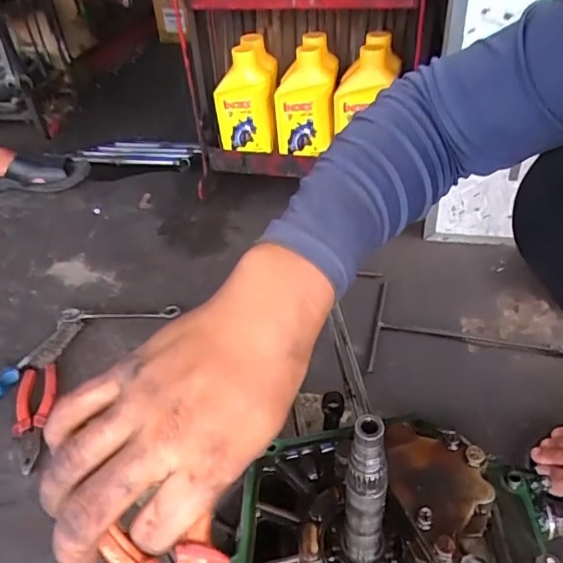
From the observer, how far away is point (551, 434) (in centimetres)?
61.1

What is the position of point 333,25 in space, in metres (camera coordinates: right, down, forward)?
(0.098, -0.483, 0.969)

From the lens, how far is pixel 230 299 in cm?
26.7

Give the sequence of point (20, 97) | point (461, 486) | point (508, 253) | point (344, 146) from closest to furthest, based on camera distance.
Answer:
point (461, 486), point (344, 146), point (508, 253), point (20, 97)

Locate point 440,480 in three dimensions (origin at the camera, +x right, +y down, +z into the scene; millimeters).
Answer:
(84, 105, 271)

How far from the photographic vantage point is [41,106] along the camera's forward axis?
1.744m

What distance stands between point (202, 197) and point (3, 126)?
94.1 cm

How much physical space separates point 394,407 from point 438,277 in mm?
258

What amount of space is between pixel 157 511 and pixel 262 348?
85 millimetres

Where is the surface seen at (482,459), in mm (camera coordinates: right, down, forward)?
(108, 96, 277)

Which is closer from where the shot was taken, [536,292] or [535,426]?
[535,426]

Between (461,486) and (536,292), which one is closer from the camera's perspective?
(461,486)

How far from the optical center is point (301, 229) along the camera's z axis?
0.285 meters

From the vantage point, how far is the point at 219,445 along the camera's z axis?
0.228m

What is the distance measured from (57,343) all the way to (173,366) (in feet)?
2.061

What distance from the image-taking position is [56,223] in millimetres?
1059

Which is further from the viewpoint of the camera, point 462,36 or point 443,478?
point 462,36

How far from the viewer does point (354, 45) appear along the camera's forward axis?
0.989 meters

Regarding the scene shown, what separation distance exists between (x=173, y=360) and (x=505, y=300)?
704 mm

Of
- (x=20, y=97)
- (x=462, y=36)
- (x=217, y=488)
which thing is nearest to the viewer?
(x=217, y=488)

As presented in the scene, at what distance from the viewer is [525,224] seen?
1.329 feet

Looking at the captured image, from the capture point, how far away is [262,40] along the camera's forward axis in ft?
3.139

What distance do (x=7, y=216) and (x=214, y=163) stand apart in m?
0.459
